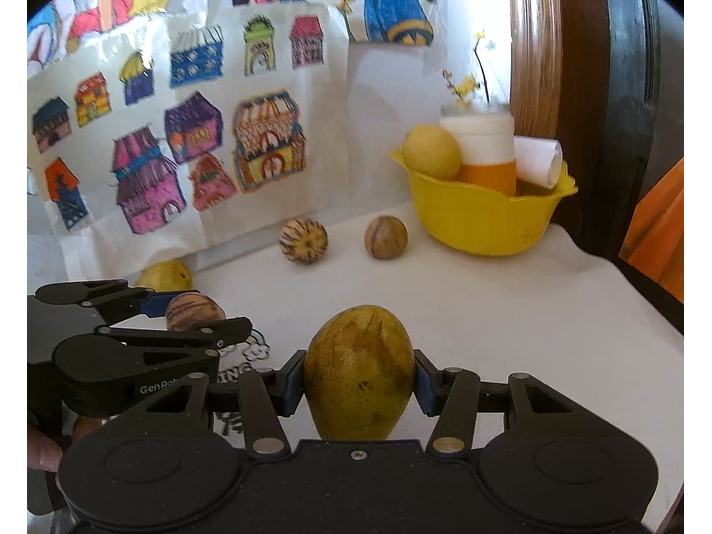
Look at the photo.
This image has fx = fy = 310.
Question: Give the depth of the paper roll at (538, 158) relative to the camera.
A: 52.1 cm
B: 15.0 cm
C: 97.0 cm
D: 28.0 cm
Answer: D

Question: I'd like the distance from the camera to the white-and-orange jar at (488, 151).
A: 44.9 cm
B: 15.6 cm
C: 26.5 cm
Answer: C

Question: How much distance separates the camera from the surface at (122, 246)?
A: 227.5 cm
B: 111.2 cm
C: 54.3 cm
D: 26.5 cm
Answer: D

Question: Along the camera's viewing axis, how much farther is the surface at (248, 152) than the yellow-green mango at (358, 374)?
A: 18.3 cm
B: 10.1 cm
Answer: A

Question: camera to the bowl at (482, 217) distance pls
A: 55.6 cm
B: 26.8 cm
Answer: B

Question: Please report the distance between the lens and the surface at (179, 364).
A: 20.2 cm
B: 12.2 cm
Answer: B

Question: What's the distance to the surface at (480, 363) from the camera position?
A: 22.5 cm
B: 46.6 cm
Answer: A

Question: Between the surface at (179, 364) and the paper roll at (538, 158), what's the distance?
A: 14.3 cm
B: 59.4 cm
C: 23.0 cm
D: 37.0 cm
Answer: D

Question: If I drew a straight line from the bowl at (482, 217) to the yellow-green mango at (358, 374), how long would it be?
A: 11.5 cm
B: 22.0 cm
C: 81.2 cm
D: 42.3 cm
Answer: B

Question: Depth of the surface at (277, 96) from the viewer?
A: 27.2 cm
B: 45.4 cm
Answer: A

